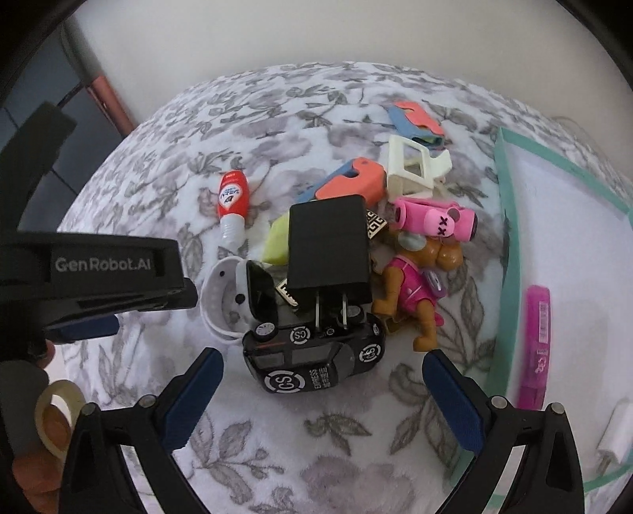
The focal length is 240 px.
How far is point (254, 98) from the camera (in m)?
0.309
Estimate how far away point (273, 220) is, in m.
0.181
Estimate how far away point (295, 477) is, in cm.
10.5
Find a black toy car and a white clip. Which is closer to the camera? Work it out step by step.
Black toy car: at (300, 358), depth ≈ 10.4 cm
White clip: at (403, 182), depth ≈ 14.8 cm
Depths: 10.4 < 14.8
Closer to the camera: black toy car
